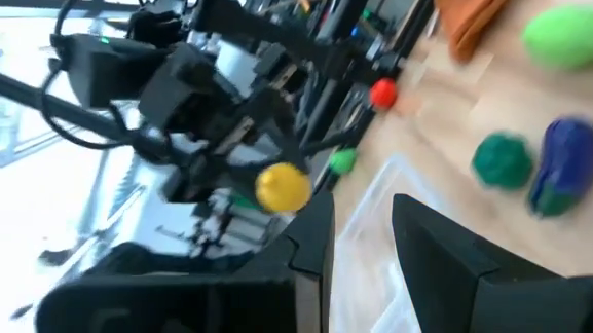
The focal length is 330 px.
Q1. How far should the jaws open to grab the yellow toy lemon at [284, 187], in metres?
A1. roughly 0.046 m

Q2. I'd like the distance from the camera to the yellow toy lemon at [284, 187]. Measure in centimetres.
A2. roughly 27.3 cm

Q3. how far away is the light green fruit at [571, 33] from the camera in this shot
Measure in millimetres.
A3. roughly 255 mm

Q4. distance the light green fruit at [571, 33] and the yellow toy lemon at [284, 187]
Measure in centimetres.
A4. roughly 25.6 cm

